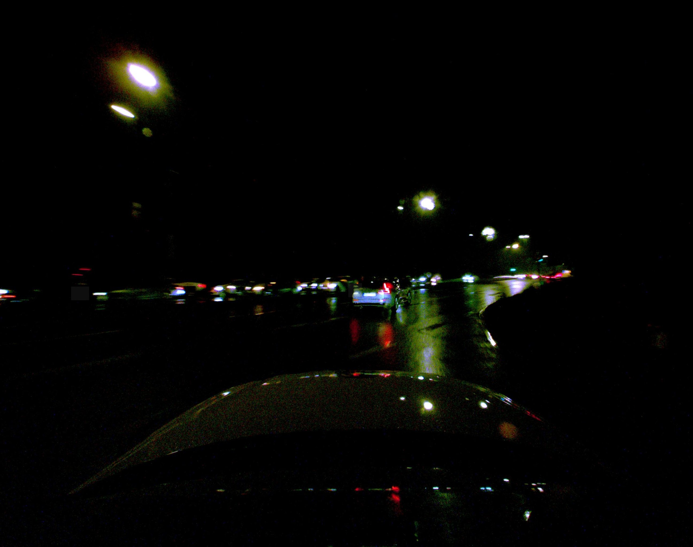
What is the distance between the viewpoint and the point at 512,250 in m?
17.4

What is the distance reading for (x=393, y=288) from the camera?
10579 millimetres

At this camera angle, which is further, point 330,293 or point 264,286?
point 330,293

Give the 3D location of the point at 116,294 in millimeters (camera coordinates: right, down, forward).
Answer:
(-15379, 1442, 16963)

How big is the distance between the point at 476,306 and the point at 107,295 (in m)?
21.8

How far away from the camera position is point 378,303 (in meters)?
9.70

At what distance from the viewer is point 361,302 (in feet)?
32.7

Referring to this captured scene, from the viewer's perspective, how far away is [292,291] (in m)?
19.6

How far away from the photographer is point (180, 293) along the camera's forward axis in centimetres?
1984

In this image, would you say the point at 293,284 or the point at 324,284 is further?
the point at 324,284

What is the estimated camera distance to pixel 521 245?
675 inches

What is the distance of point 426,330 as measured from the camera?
699 cm

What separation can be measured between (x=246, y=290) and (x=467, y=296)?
14.9 meters

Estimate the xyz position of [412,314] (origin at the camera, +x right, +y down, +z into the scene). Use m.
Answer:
(2.27, 1.55, 9.57)

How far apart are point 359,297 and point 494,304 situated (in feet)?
18.2

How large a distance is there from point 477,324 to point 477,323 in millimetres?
148

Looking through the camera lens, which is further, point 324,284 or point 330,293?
point 324,284

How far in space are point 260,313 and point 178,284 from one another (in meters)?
13.5

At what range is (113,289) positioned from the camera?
16933mm

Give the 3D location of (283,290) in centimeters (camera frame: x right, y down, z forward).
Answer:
(-495, 130, 1875)

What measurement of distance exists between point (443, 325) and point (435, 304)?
5.38 m
